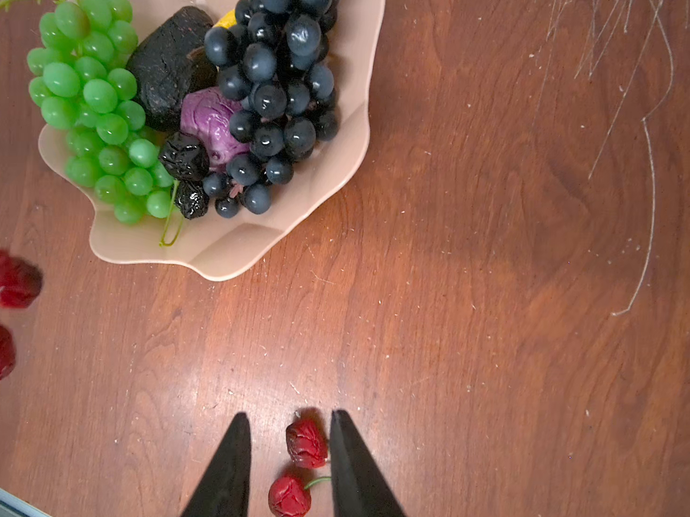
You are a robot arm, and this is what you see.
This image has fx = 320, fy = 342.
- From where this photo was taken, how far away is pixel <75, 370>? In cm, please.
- Estimated at 26.6 centimeters.
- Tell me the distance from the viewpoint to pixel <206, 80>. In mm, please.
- That's 217 millimeters.
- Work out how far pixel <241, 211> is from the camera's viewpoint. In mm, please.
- It's roughly 228 millimeters from the lens.
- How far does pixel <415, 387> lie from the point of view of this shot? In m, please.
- Close to 0.236 meters.
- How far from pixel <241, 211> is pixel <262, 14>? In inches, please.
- About 4.6 inches, straight-line.
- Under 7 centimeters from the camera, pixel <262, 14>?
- No.
